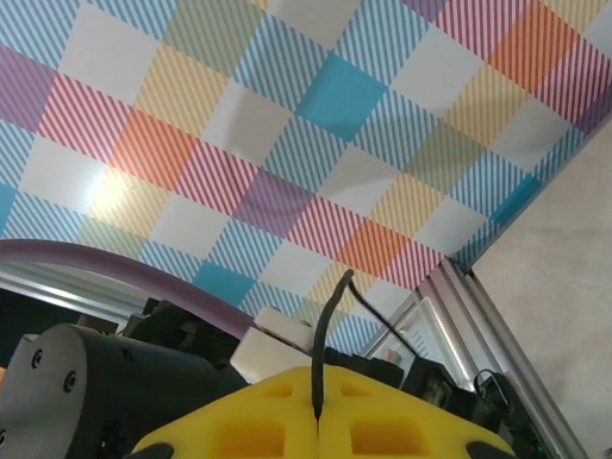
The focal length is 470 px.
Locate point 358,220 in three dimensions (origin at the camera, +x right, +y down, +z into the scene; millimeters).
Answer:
(78, -13, 689)

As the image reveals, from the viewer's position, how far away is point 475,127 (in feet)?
2.044

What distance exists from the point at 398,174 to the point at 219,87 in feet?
0.878

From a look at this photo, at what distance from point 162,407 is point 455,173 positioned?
58.2cm

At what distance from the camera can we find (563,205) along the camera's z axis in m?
0.587

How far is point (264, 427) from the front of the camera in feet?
0.242

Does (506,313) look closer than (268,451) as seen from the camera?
No

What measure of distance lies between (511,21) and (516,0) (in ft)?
0.078

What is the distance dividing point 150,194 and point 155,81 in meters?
0.155

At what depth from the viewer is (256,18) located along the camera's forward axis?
0.517m

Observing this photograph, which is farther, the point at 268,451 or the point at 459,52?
the point at 459,52

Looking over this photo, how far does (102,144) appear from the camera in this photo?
582 mm

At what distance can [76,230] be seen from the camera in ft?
2.127

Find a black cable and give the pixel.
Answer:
(317,369)

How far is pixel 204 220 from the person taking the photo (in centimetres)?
66.1

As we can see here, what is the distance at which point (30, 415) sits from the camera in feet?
0.523

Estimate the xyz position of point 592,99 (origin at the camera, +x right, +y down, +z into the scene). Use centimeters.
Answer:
(38.7, -17.6, 61.9)

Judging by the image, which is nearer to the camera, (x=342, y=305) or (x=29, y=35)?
(x=29, y=35)
